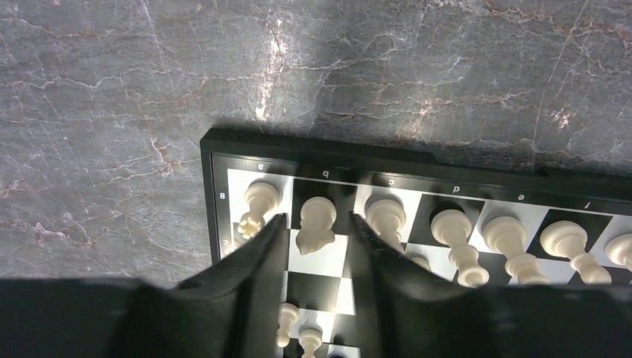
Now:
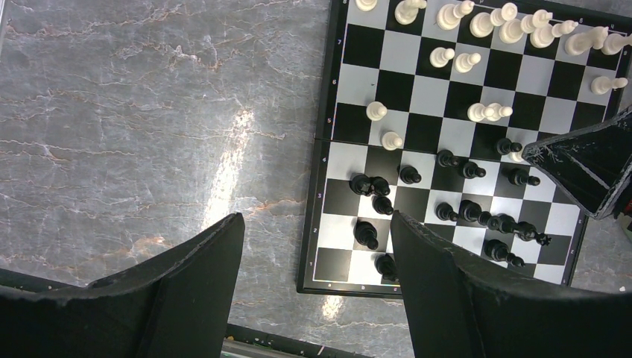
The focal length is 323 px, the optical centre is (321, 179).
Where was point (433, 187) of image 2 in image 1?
out of view
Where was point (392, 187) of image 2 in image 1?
out of view
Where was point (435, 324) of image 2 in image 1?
on the gripper
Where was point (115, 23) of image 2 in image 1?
out of view
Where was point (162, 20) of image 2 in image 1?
[5, 197]
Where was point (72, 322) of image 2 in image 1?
on the gripper
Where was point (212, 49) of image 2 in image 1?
[78, 227]
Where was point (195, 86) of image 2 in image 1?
[75, 260]
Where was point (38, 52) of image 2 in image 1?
out of view
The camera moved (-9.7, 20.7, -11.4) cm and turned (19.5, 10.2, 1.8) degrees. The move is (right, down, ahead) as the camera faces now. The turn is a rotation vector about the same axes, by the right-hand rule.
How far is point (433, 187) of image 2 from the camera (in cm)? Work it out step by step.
In image 1: out of view, so can't triangulate
Depth by eye ≈ 29.2 cm
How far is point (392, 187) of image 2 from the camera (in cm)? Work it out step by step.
In image 1: out of view, so can't triangulate
Depth by eye ≈ 28.8 cm
